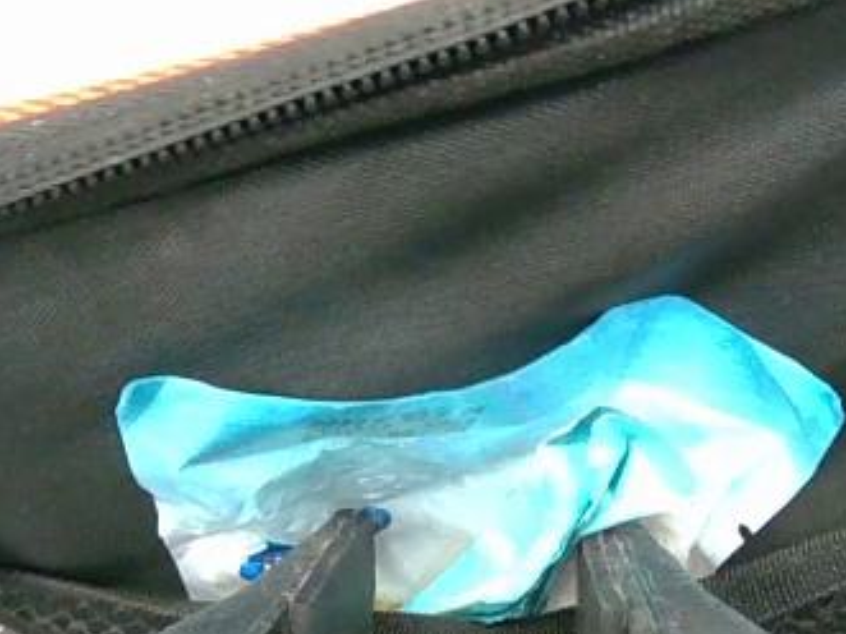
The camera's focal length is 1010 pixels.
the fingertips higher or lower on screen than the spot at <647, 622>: higher
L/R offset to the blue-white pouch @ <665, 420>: 0.025 m to the right
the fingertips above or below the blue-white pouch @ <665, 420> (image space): below
